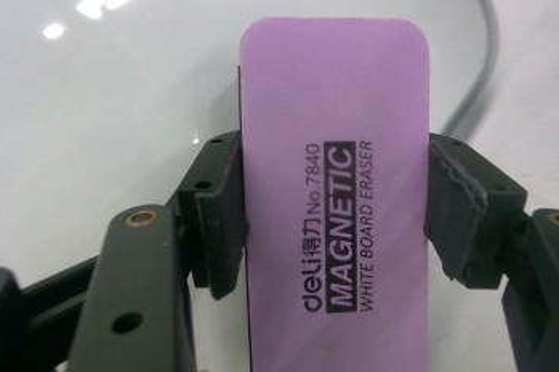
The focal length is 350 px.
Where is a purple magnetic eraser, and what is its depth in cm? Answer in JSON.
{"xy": [335, 71], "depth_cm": 8.9}
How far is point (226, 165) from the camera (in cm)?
8.2
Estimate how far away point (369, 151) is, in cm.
9.3
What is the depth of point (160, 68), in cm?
15.6
